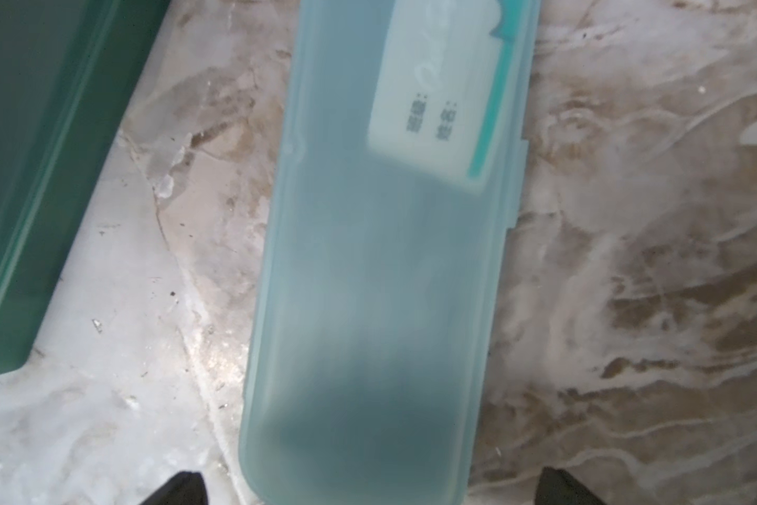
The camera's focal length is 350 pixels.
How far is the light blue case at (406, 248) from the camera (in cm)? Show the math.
Physical size ≈ 7.7 cm
Opposite edges: (268, 228), (501, 262)
Apparent size = √((501 − 268)² + (262 − 228)²) = 235 px
Depth = focal length × physical size ÷ apparent size = 350 × 7.7 ÷ 235 = 11.5 cm
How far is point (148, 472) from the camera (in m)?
0.134
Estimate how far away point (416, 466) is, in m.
0.109
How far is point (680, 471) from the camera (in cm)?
11.8
